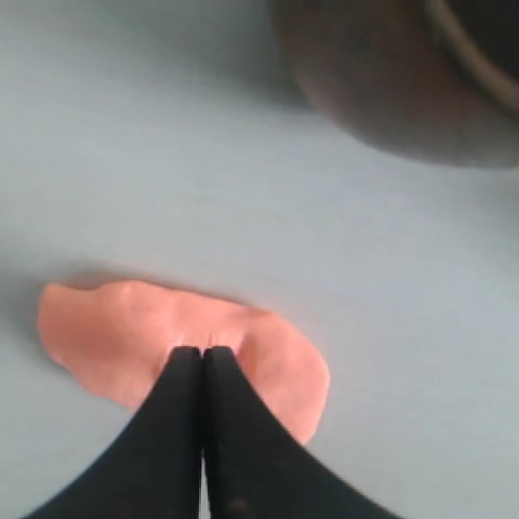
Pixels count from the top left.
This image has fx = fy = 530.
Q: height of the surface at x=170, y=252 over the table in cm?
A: ~0.0 cm.
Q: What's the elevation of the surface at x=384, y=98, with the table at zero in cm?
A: ~6.2 cm.
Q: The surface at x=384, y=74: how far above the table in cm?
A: ~6.5 cm.
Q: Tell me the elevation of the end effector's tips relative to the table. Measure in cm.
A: ~3.6 cm.
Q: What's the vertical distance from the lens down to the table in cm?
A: ~14.6 cm.
